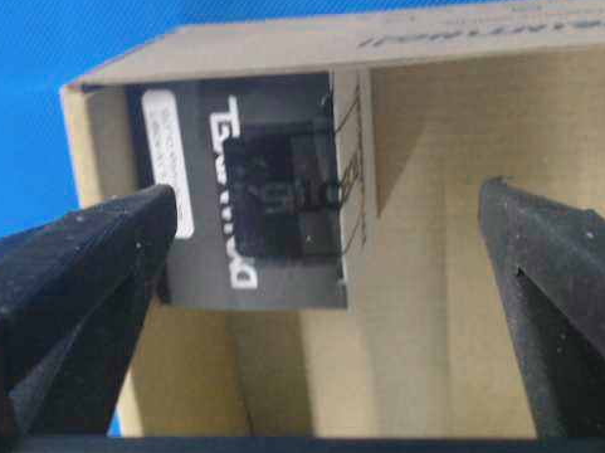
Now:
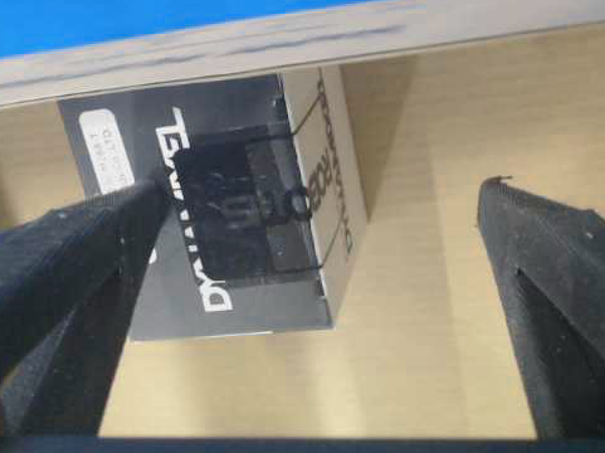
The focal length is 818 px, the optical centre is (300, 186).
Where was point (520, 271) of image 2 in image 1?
on the gripper
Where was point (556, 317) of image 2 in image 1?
on the gripper
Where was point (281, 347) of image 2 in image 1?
hidden
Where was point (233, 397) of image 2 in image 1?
[496, 385]
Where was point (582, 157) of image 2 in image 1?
out of view
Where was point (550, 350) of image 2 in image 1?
on the gripper
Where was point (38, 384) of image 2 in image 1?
on the gripper
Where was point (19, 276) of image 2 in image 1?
on the gripper
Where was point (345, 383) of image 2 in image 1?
out of view
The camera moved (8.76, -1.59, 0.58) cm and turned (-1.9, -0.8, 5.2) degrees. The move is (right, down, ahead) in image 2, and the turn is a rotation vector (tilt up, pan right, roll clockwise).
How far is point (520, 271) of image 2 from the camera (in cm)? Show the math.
In image 1: it moves with the camera, so can't triangulate
Estimated depth ≈ 14.3 cm
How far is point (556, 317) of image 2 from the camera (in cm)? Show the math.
In image 1: it moves with the camera, so can't triangulate
Estimated depth ≈ 12.8 cm
